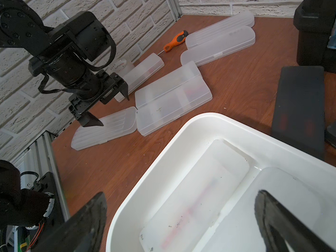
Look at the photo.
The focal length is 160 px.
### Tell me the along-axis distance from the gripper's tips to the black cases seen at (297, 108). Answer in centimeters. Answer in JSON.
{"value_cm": 18.4}

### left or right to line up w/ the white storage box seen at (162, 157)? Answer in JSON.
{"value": "left"}

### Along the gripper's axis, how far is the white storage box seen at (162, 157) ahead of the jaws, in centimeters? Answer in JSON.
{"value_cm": 13.6}

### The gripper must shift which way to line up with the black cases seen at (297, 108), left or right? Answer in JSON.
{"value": "right"}

